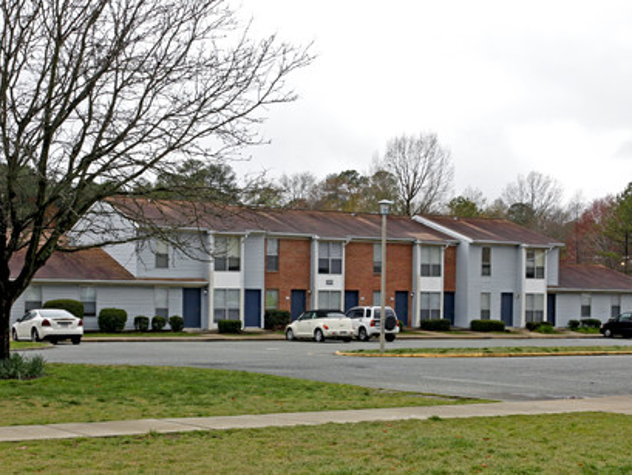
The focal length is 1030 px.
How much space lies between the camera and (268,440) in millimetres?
11887

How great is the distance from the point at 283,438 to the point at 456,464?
247cm

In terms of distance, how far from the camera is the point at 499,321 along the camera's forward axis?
60.4 metres

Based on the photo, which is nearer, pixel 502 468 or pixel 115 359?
pixel 502 468

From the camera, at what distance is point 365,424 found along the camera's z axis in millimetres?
13565

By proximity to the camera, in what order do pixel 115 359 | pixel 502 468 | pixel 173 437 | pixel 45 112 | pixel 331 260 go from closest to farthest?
pixel 502 468, pixel 173 437, pixel 45 112, pixel 115 359, pixel 331 260

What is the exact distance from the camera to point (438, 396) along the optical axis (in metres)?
17.9

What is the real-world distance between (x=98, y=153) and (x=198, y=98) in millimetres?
2108

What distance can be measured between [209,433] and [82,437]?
1505 mm

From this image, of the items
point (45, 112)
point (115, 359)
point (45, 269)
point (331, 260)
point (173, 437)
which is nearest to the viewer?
point (173, 437)

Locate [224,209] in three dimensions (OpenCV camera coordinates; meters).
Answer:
(-1.74, -0.53, 19.74)

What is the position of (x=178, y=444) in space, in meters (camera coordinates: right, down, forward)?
(-1.52, 2.30, 11.40)

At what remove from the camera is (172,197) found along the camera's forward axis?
19.5m

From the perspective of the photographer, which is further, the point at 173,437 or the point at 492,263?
the point at 492,263

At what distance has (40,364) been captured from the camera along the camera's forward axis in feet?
63.3

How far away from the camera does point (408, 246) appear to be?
198 feet

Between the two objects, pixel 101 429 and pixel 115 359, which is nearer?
pixel 101 429

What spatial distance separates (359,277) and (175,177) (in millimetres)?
39291

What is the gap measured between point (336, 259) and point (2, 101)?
39.8 m

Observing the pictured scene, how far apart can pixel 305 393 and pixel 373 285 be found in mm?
41270

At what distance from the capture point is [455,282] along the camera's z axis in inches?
2469

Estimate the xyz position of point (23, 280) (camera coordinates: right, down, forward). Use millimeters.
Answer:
(-5479, 813, 19138)

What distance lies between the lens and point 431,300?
61123 mm
